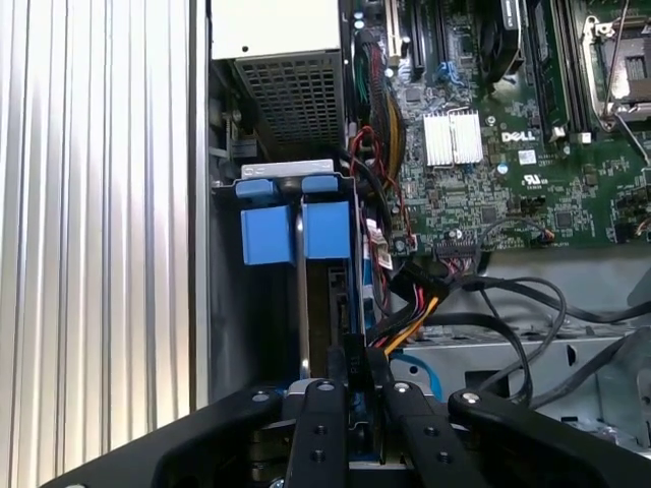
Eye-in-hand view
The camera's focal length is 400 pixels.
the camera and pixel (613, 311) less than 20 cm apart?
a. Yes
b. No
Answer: b.
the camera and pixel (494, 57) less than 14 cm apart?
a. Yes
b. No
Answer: b.
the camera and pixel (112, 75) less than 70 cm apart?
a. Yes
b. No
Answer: a.
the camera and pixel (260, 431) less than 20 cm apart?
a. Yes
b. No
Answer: a.
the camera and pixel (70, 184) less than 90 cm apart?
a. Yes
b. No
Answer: a.
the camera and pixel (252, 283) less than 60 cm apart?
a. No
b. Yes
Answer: b.
